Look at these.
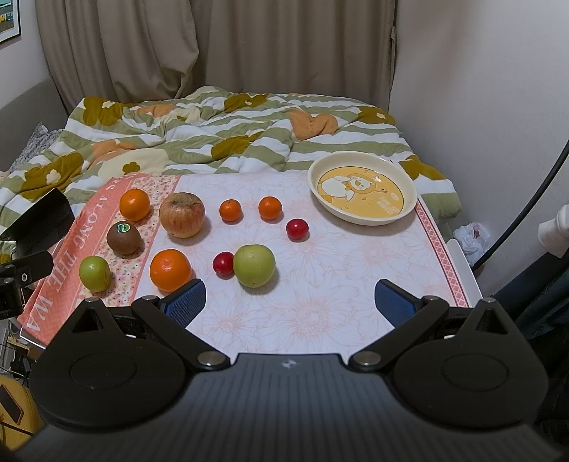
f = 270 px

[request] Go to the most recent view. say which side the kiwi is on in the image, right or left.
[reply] Left.
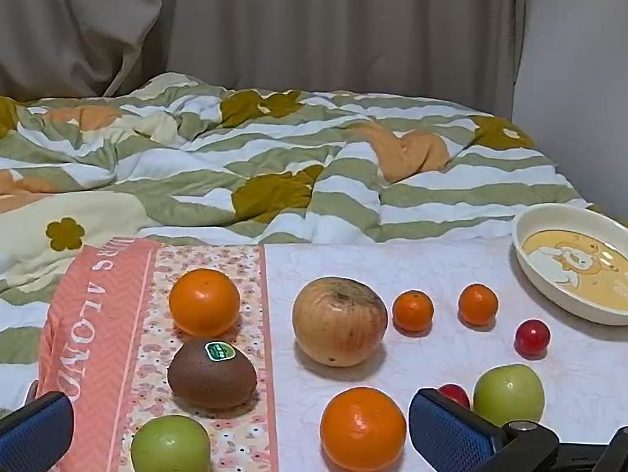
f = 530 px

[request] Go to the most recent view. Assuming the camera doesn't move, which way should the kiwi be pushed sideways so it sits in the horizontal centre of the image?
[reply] Right.
